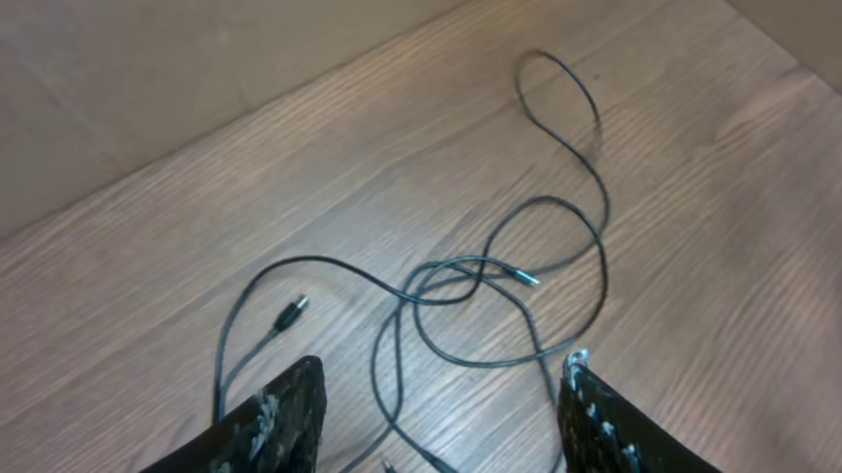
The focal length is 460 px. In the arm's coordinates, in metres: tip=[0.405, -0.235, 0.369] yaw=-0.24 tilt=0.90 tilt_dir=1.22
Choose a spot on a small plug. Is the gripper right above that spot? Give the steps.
Small plug: pixel (289, 314)
Going straight down, the gripper lands at: (388, 422)
Error right in the image: about -0.104 m
Error up in the image: about 0.096 m
Image right, in the arm's axes = (cos(yaw), sin(yaw)) = (cos(-0.24), sin(-0.24)) = (0.971, -0.238)
Image up, in the arm's axes = (-sin(yaw), cos(yaw)) = (0.238, 0.971)
Move = error right * image right + error up * image up = -0.104 * (0.971, -0.238) + 0.096 * (0.238, 0.971) = (-0.078, 0.118) m
New position = tip + move = (0.405, -0.235) + (-0.078, 0.118) = (0.327, -0.117) m
Length of the move = sqrt((-0.078)^2 + 0.118^2) = 0.141 m
Lined up (within 0.02 m)? 0.141 >= 0.02, so no
